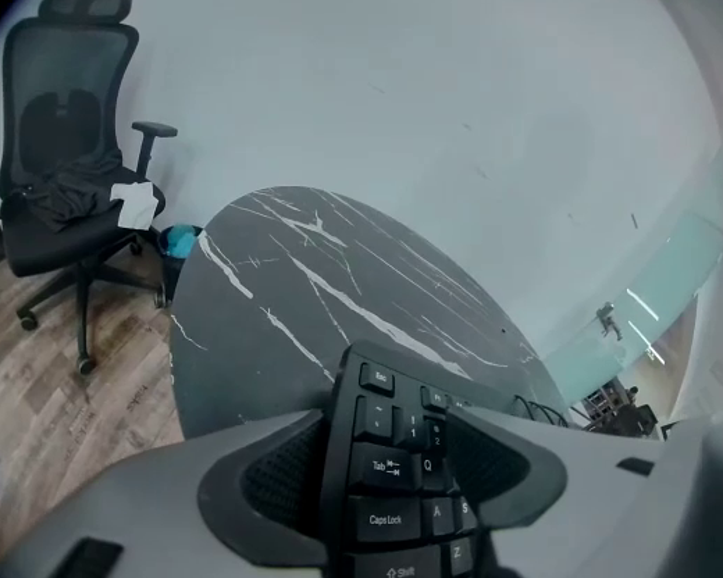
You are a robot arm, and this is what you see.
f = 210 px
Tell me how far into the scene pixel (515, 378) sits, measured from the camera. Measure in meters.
Its depth is about 0.279 meters.
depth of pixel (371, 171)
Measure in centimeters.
Its depth is about 62.2 centimeters.
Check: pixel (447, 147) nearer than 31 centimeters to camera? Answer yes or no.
no
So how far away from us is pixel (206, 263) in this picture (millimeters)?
It's 140 millimeters away.
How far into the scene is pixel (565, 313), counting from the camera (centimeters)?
Approximately 69.9 centimeters.
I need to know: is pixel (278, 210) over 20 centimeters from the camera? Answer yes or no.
yes
